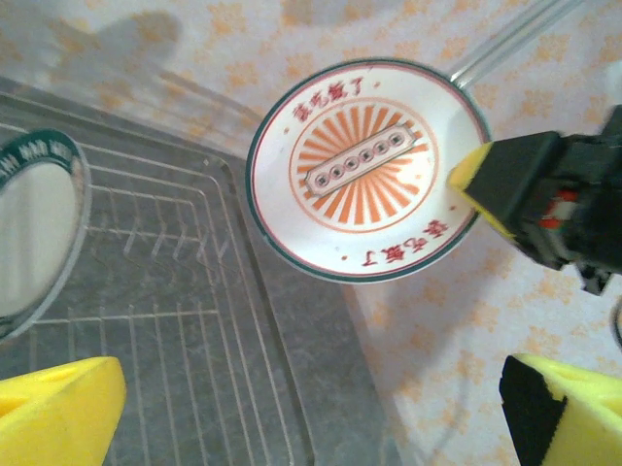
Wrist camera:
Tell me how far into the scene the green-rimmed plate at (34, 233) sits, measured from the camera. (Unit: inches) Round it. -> 12 in
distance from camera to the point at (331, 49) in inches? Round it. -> 24 in
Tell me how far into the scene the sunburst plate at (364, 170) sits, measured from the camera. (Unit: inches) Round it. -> 11 in
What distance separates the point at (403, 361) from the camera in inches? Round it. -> 29 in
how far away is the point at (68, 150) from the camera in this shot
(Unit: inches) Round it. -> 12 in
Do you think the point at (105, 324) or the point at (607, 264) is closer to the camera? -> the point at (607, 264)
